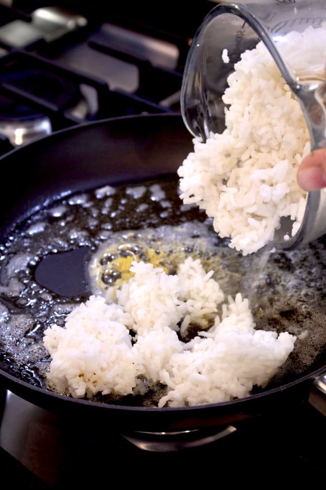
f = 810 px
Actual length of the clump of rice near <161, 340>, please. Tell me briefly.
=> Probably 15.5 cm.
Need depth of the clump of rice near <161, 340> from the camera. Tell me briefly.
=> It's roughly 50.9 cm from the lens.
